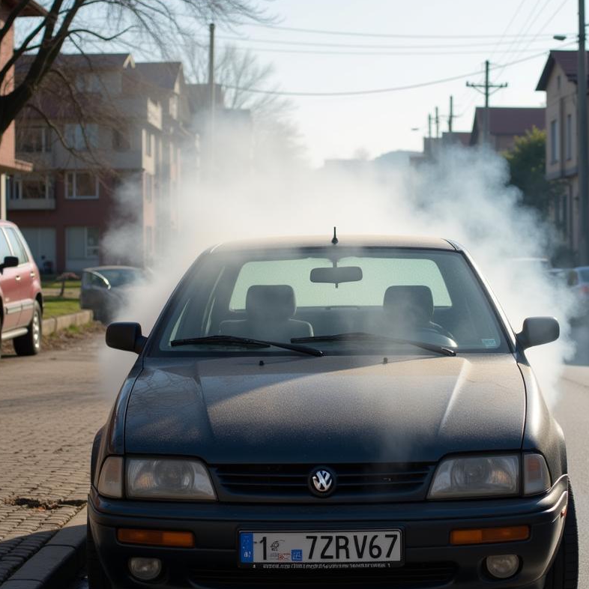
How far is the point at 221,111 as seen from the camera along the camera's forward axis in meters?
76.0

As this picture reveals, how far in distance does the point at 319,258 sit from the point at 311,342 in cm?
72

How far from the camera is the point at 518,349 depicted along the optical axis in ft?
16.8

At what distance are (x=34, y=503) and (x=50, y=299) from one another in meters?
27.3

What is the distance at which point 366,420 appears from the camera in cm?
410

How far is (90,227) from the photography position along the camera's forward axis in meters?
64.2

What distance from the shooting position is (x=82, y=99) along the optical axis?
27.4m

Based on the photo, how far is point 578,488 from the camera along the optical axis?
7240 millimetres

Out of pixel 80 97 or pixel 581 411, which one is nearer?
pixel 581 411

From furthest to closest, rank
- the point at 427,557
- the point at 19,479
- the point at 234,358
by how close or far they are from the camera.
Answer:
the point at 19,479, the point at 234,358, the point at 427,557

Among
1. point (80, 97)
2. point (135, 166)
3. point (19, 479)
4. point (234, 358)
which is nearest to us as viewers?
point (234, 358)

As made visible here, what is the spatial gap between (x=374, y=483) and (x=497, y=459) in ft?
1.45

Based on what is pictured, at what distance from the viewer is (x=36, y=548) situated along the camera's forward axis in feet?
17.6

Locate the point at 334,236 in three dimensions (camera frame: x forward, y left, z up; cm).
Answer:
(583, -20, 29)

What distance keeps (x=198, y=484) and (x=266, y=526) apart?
289mm

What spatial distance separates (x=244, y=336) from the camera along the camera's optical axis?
5298 millimetres

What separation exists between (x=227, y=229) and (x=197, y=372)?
1632 centimetres

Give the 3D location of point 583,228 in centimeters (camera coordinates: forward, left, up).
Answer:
(3631, -894, 205)

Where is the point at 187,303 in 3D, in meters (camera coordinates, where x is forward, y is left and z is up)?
(5.50, 0.50, -0.04)

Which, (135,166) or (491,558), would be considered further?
(135,166)

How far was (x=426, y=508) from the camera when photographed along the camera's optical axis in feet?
12.9

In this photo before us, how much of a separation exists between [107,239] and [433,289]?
58321 mm

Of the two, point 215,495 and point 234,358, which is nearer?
point 215,495
